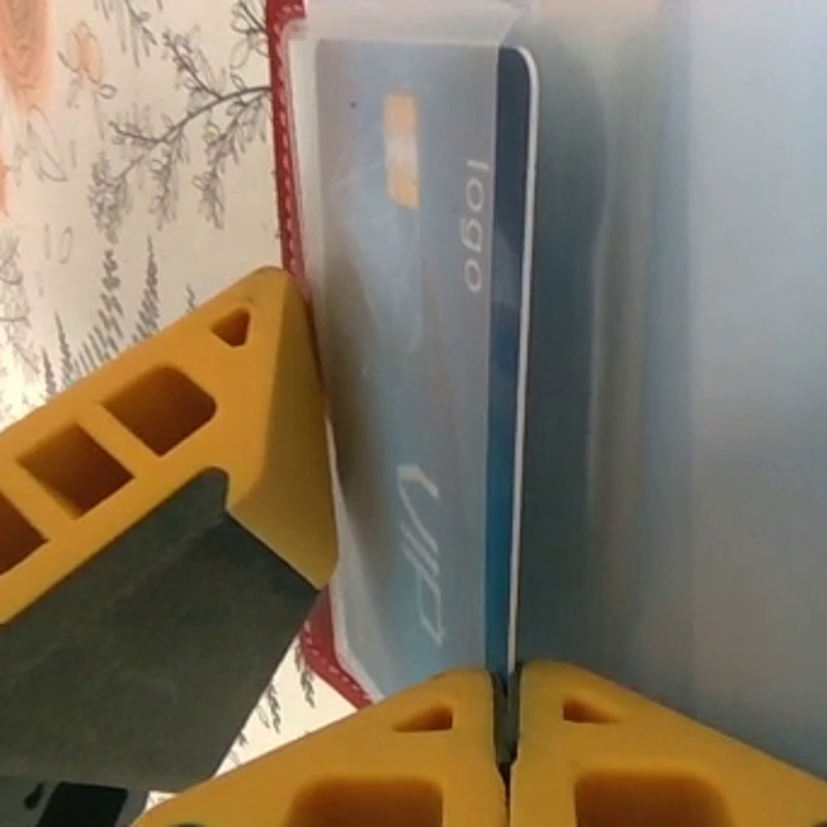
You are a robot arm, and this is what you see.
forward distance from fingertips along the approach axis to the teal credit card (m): 0.031
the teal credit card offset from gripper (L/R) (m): left: 0.008
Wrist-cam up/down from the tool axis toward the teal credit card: up
